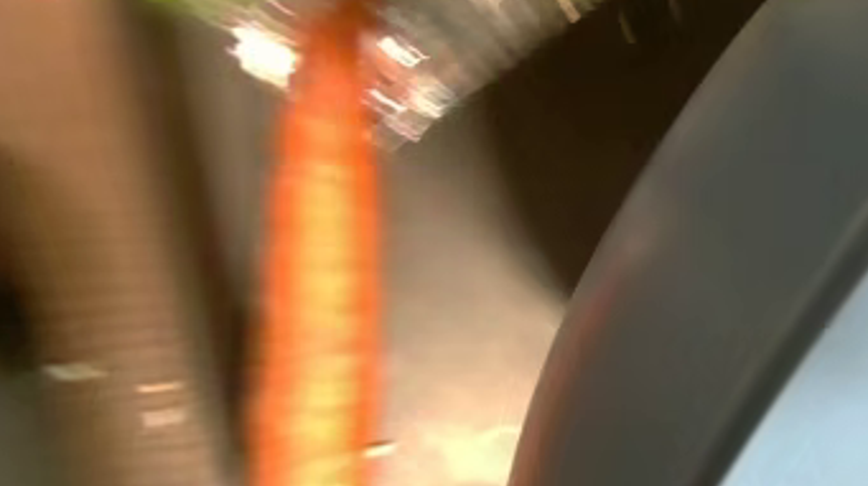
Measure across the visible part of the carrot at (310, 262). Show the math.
Actual size ≈ 2.4 cm
Edges: (266, 260), (375, 266)
Apparent size = √((375 − 266)² + (266 − 260)²) = 109 px
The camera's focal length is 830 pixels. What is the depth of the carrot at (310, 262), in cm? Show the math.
Depth = focal length × actual size ÷ apparent size = 830 × 2.4 ÷ 109 = 18.3 cm
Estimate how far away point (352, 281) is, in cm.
17.8
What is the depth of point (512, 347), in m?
0.208
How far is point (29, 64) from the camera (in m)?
0.178
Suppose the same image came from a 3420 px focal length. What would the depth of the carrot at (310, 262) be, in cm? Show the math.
Depth = focal length × actual size ÷ apparent size = 3420 × 2.4 ÷ 109 = 75.3 cm
